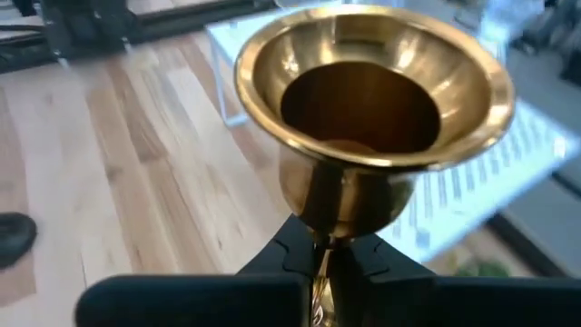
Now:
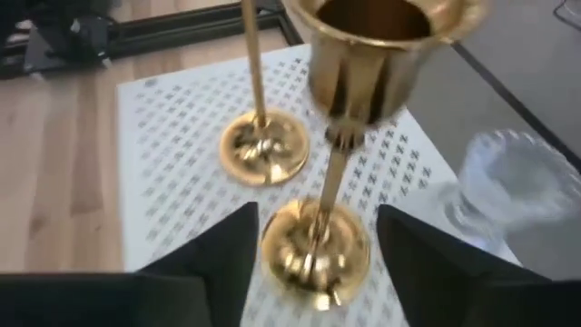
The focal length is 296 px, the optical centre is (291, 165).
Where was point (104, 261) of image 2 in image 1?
[187, 191]
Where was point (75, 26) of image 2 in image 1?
[98, 15]
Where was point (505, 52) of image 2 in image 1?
hidden
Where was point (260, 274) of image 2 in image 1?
hidden
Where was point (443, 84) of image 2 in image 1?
hidden
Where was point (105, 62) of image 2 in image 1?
[127, 46]
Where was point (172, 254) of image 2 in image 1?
on the gripper
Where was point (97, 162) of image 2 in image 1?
[149, 123]
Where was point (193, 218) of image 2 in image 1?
hidden
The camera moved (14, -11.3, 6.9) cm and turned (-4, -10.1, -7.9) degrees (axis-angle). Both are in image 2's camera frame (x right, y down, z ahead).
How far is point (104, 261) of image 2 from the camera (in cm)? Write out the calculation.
Same point in image 1: (187, 191)
Lens distortion: small
Without the rotation = (187, 191) rotated by (4, 10.1, 7.9) degrees = (242, 159)
Disparity in x = 242 - 104 = 138 px
Pixels from centre = 242 - 291 = -49 px
Depth = (focal length · move right - pixels from centre · move ahead) / disparity = (296 · 14 - (-49) · 6.9) / 138 = (4144 - (-338.1)) / 138 = 4482.1 / 138 = 32.5 cm
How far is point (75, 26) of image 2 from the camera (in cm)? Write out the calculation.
Same point in image 1: (98, 15)
Lens distortion: small
Without the rotation = (98, 15) rotated by (4, 10.1, 7.9) degrees = (181, -18)
Disparity in x = 181 - 75 = 106 px
Pixels from centre = 181 - 291 = -110 px
Depth = (focal length · move right - pixels from centre · move ahead) / disparity = (296 · 14 - (-110) · 6.9) / 106 = (4144 - (-759)) / 106 = 4903 / 106 = 46.3 cm
